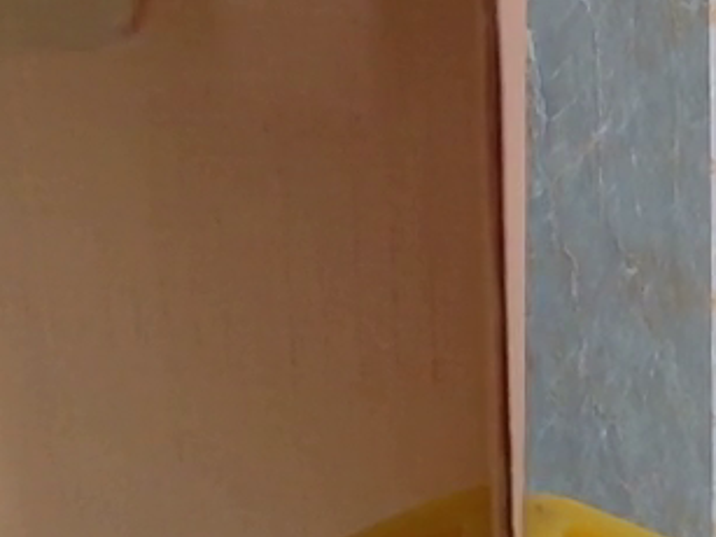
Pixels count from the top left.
How far away does the spot at (651, 430) sit from the point where this was shot? No need to be exact. Answer in a sentence. -> It's 0.40 metres away.
How far are the spot at (682, 253) and the spot at (658, 423) from each other? No need to be exact. Tell me briefly. -> About 0.08 metres.
Is the spot at (658, 423) more remote from the camera than the spot at (635, 187)? (Y/N) -> Y
